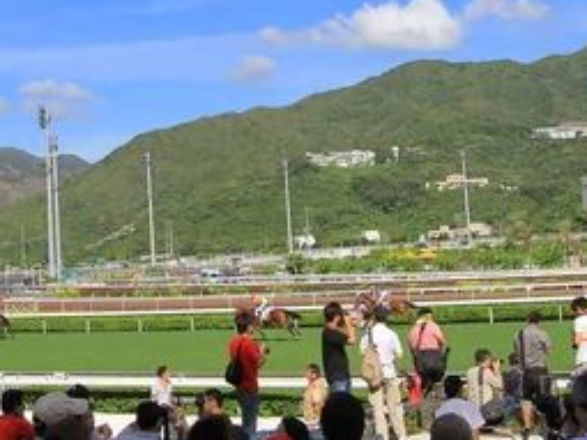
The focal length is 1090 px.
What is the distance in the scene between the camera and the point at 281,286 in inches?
1927

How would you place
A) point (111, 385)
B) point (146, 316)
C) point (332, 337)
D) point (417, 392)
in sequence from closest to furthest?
point (332, 337) → point (417, 392) → point (111, 385) → point (146, 316)

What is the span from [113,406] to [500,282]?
30451 mm

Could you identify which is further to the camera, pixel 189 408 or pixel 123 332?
pixel 123 332

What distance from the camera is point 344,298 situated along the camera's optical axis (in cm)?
3999

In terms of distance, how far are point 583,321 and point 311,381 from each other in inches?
148

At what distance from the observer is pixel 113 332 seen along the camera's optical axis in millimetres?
33848

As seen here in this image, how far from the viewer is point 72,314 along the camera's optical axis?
1509 inches

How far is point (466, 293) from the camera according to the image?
37.4 metres

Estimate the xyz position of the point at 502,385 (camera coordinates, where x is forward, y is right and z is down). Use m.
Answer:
(13.20, 2.46, 1.95)

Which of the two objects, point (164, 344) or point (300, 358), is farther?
point (164, 344)

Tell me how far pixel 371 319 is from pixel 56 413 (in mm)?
8758

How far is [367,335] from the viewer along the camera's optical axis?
1285 centimetres

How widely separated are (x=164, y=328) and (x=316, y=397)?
2142 centimetres

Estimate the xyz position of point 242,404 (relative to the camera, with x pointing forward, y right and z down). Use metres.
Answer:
(11.70, -0.54, 1.94)

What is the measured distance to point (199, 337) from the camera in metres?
31.4

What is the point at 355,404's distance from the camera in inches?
176

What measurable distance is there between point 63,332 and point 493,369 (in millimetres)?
24035

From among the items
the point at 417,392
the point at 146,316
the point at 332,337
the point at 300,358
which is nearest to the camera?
the point at 332,337

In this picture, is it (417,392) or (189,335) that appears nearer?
(417,392)

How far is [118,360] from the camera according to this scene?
25.6 meters

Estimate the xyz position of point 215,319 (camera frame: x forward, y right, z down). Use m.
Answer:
(34.50, -2.47, 3.10)

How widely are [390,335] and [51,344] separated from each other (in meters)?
19.8
